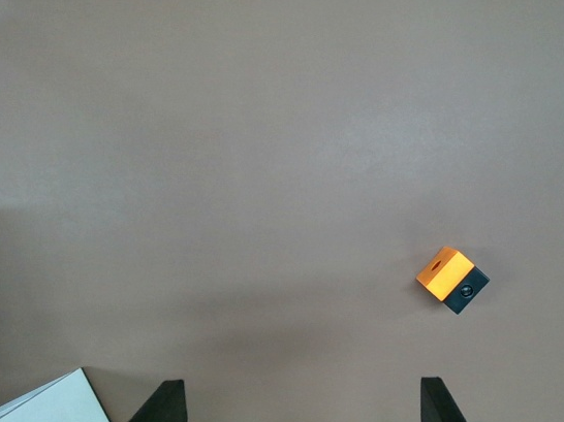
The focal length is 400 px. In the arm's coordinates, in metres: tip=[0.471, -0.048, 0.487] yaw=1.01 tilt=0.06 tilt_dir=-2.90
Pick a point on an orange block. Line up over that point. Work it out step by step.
Orange block: pixel (447, 278)
Spot straight below the gripper: (332, 252)
Gap right in the picture: about 0.167 m
Gap up in the picture: about -0.031 m
Picture right, in the arm's axes = (cos(yaw), sin(yaw)) = (cos(1.01), sin(1.01)) = (0.532, 0.847)
Picture up, in the arm's axes = (-sin(yaw), cos(yaw)) = (-0.847, 0.532)
Move = gap right * picture right + gap up * picture up = 0.167 * (0.532, 0.847) + (-0.031) * (-0.847, 0.532) = (0.115, 0.125) m
New position = tip + move = (0.471, -0.048) + (0.115, 0.125) = (0.586, 0.077) m
Length of the move = sqrt(0.115^2 + 0.125^2) = 0.170 m
Already lined up (within 0.02 m)? 0.170 >= 0.02, so no
